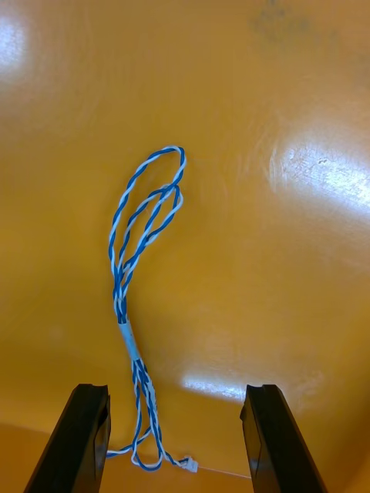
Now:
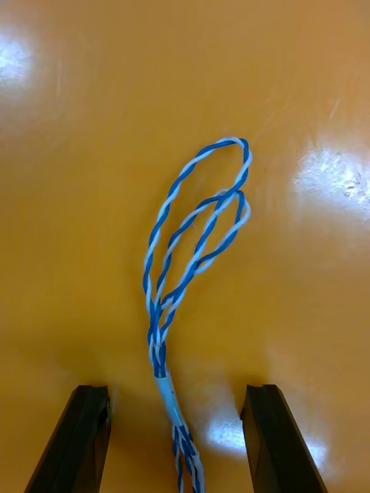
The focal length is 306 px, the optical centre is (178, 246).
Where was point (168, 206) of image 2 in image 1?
[127, 195]
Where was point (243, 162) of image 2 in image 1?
[180, 164]
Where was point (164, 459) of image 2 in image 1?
[126, 386]
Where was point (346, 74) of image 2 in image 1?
[259, 101]
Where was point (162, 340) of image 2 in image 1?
[123, 295]
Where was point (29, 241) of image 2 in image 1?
[22, 219]
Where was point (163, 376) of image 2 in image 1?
[124, 322]
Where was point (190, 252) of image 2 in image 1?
[142, 229]
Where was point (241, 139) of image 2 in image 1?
[179, 148]
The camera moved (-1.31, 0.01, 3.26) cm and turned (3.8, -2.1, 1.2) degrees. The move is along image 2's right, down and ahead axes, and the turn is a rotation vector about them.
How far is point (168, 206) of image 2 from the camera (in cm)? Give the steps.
Match in image 1: (127, 195)
Lens distortion: small
Without the rotation = (127, 195) rotated by (-3.8, 2.1, -1.2) degrees = (138, 217)
Shift in x = 138 - 168 = -30 px
Pixels from centre = 138 - 178 = -40 px
Depth = (focal length · move right - pixels from centre · move ahead) / shift = (306 · (-1.31) - (-40) · 3.26) / (-30) = (-400.86 - (-130.4)) / (-30) = -270.46 / (-30) = 9.0 cm
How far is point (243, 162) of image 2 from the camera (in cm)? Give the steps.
Match in image 1: (180, 164)
Lens distortion: small
Without the rotation = (180, 164) rotated by (-3.8, 2.1, -1.2) degrees = (190, 185)
Shift in x = 190 - 243 = -53 px
Pixels from centre = 190 - 178 = 12 px
Depth = (focal length · move right - pixels from centre · move ahead) / shift = (306 · (-1.31) - 12 · 3.26) / (-53) = (-400.86 - 39.12) / (-53) = -439.98 / (-53) = 8.3 cm
